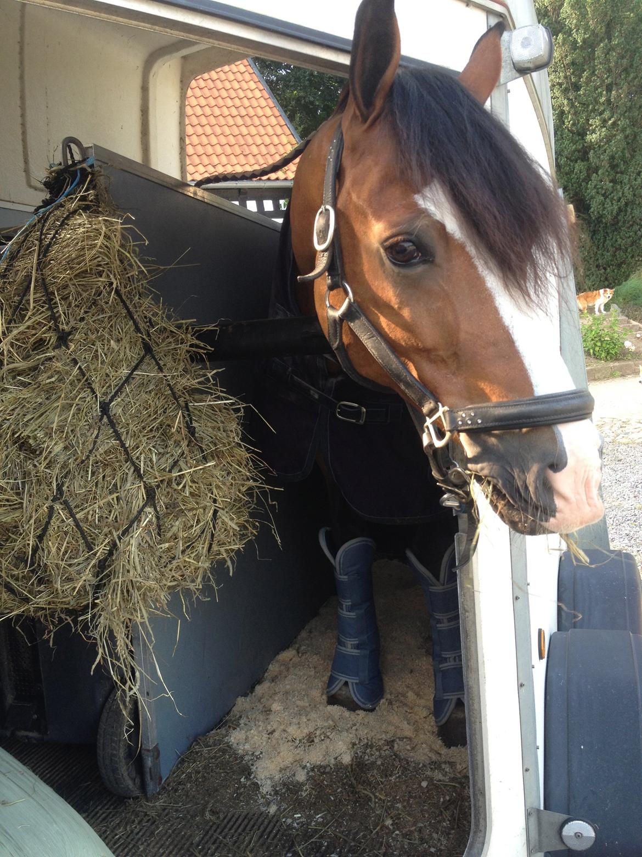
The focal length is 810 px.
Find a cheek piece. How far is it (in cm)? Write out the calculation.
Location: (403, 377)
Opposite edges: (313, 235), (485, 431)
Apparent span = √((485 − 313)² + (431 − 235)²) = 261 px
True span ≈ 35.5 cm
Depth = focal length × true span ÷ apparent span = 810 × 35.5 ÷ 261 = 110.2 cm
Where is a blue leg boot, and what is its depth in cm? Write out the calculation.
Location: (445, 646)
Opposite edges: (447, 550), (454, 745)
Apparent span = √((454 − 447)² + (745 − 550)²) = 195 px
True span ≈ 37.9 cm
Depth = focal length × true span ÷ apparent span = 810 × 37.9 ÷ 195 = 157.4 cm
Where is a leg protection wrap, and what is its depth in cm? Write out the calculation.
Location: (355, 622)
Opposite edges: (350, 540), (360, 706)
Apparent span = √((360 − 350)² + (706 − 540)²) = 166 px
True span ≈ 34.2 cm
Depth = focal length × true span ÷ apparent span = 810 × 34.2 ÷ 166 = 166.9 cm
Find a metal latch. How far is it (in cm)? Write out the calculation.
Location: (557, 832)
Opposite edges: (528, 828), (594, 837)
Apparent span = √((594 − 528)² + (837 − 828)²) = 67 px
True span ≈ 10.0 cm
Depth = focal length × true span ÷ apparent span = 810 × 10.0 ÷ 67 = 120.9 cm
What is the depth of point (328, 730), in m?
1.642
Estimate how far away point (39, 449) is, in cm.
122.5
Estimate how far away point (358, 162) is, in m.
1.148
